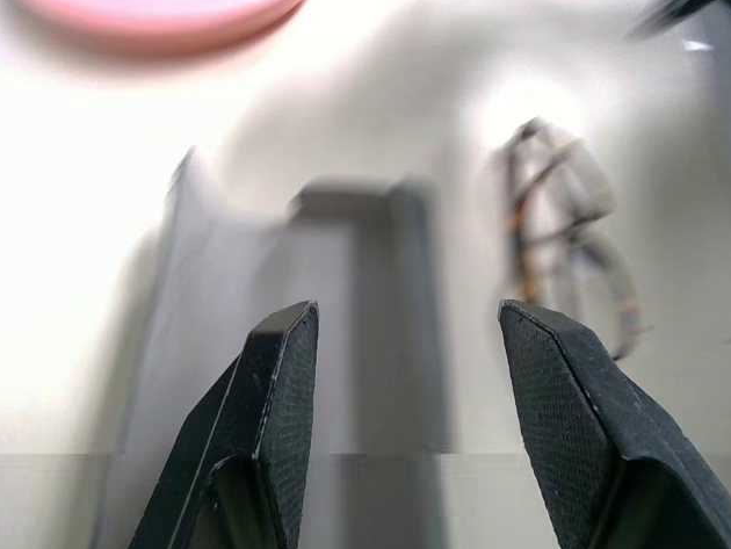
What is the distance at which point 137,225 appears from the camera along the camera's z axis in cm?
21.1

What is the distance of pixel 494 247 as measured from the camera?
21.1 cm

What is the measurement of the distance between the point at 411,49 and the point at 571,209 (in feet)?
0.460

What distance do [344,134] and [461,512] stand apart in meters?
0.184

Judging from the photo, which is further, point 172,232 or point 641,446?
point 172,232

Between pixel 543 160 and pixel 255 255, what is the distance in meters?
0.153

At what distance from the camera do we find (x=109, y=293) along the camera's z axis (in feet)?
0.640

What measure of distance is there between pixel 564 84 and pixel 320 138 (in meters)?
0.147

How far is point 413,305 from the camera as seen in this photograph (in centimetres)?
19.4

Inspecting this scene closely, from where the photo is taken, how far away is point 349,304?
0.632 feet

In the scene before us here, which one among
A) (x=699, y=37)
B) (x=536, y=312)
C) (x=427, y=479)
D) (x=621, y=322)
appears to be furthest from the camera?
(x=699, y=37)

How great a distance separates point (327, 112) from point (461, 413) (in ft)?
0.563

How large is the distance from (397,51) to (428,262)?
0.150 m

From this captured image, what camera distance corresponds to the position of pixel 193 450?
0.202 ft

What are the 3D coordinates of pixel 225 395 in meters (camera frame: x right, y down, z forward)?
(-0.021, 0.018, 0.069)

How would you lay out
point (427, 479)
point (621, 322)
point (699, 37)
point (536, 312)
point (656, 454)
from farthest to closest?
point (699, 37) > point (621, 322) > point (427, 479) > point (536, 312) > point (656, 454)

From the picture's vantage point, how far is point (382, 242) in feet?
0.683

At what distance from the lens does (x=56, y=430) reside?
16.8 centimetres

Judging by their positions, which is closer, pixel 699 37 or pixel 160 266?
pixel 160 266

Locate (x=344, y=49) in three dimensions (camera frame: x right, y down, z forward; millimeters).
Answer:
(-13, -137, 277)

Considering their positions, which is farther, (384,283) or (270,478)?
(384,283)

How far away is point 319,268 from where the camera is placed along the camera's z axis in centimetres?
20.1

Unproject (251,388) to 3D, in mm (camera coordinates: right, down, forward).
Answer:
(-17, 17, 69)
